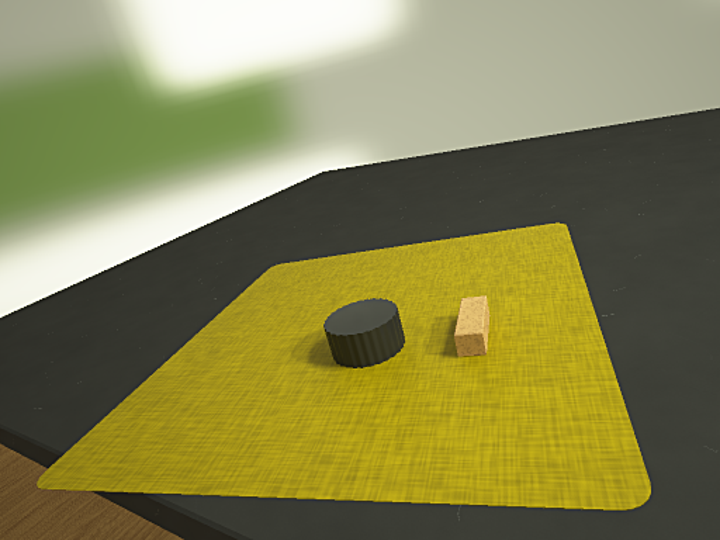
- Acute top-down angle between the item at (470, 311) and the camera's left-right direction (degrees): 74°
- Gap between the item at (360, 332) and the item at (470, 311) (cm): 4.3 centimetres
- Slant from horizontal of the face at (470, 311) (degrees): 0°
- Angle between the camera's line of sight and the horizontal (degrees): 19°
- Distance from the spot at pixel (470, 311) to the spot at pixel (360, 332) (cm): 8.2 centimetres
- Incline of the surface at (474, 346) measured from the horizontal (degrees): 90°
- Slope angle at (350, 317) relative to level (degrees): 0°
